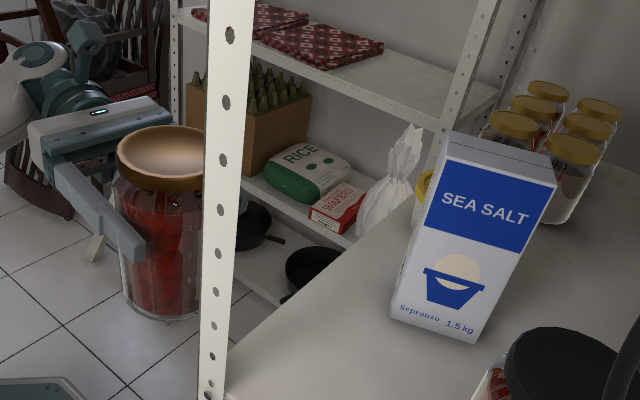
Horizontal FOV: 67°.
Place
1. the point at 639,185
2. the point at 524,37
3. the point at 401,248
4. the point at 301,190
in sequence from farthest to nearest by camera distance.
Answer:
1. the point at 301,190
2. the point at 524,37
3. the point at 639,185
4. the point at 401,248

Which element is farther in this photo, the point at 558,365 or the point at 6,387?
the point at 6,387

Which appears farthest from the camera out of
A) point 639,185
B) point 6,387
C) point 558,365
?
point 6,387

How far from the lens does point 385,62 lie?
4.539ft

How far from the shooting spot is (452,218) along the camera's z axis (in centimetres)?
46.2

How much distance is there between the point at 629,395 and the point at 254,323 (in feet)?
4.945

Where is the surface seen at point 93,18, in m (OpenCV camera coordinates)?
(-0.850, -0.681, 1.827)

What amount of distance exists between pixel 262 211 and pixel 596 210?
4.692ft

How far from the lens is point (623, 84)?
1191 mm

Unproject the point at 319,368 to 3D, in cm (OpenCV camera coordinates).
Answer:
(-0.1, 16.7, 48.4)

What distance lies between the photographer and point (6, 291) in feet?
5.466

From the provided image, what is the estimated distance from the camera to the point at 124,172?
1.291 feet

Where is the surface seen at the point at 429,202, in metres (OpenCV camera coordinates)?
(0.104, 0.002, 0.461)

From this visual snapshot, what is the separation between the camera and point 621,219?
0.820 m

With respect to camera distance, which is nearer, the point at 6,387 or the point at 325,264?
the point at 6,387

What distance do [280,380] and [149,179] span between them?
22.7cm

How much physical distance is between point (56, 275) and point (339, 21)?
1.338 m

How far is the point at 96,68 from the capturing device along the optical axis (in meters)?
1.894

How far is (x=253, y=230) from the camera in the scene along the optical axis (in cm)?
202.5

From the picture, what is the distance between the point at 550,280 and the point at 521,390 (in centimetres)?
39.8

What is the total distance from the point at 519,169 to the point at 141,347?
1.456 metres

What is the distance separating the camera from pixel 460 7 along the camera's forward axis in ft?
4.407

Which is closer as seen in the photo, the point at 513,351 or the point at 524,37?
the point at 513,351
